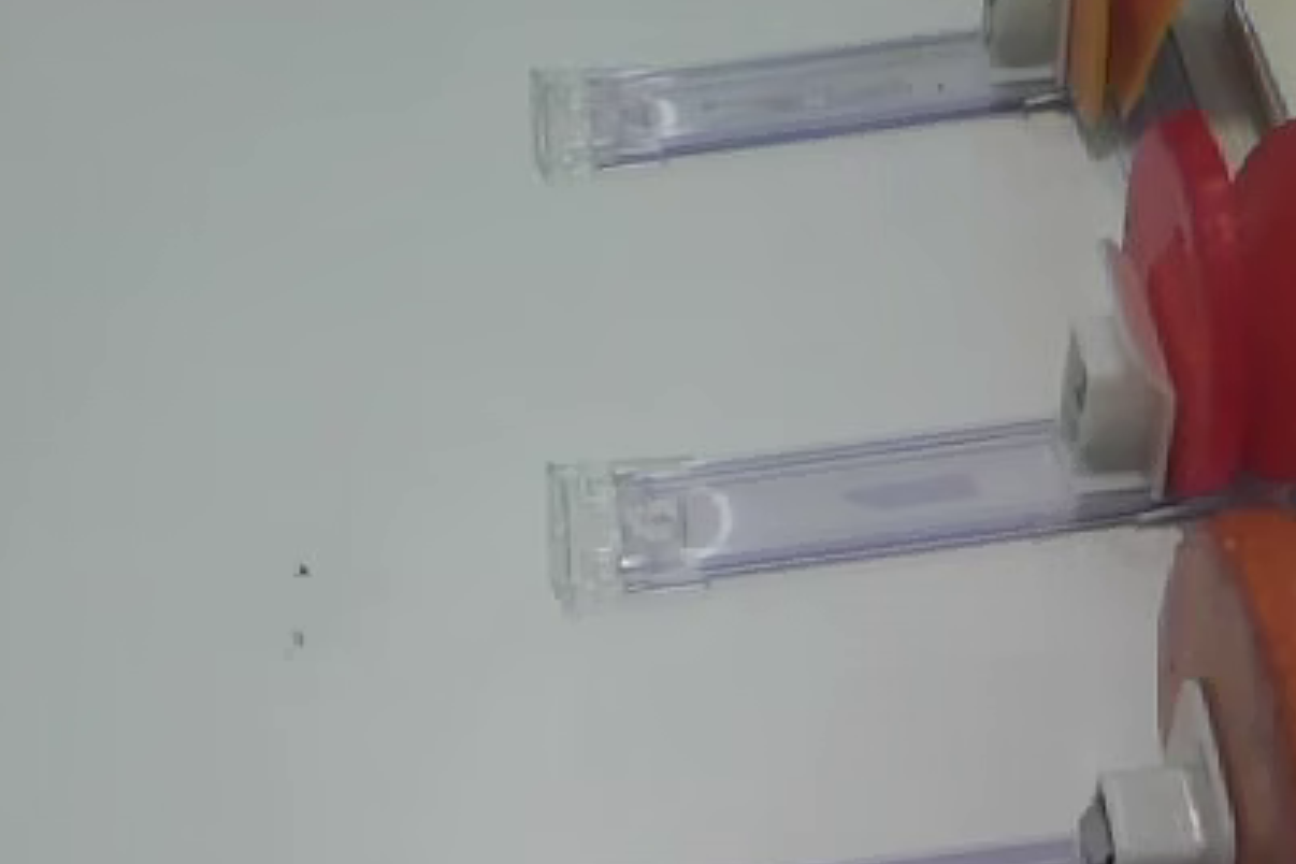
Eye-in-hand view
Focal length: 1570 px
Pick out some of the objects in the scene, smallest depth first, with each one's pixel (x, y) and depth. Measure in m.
1. red round disc: [1181, 220]; 0.335 m
2. white plastic block: [1117, 414]; 0.358 m
3. clear plastic rail: [656, 523]; 0.387 m
4. clear plastic rail: [588, 120]; 0.462 m

